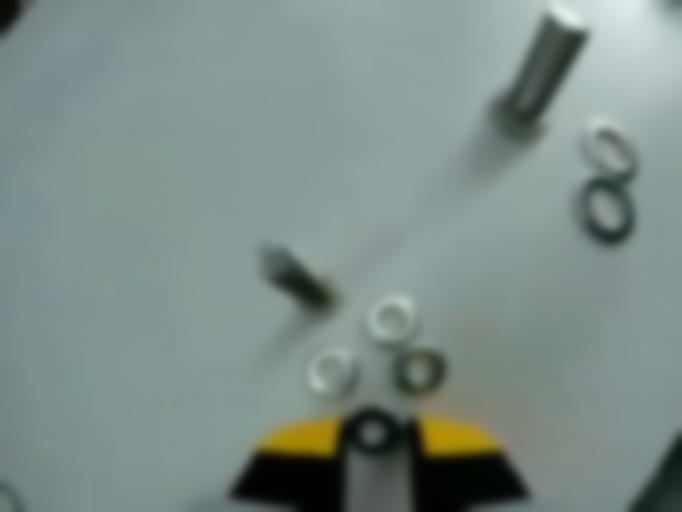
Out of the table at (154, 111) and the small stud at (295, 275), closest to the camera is the small stud.
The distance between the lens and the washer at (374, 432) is 12.1 cm.
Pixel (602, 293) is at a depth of 12.2 cm.
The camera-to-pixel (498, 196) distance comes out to 13.8 cm.
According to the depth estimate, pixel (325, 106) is 16.0 cm from the camera.
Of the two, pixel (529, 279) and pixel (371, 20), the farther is pixel (371, 20).
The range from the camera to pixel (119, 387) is 13.6 cm.
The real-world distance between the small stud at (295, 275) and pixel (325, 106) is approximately 10.7 cm.
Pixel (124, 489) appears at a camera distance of 12.2 cm.
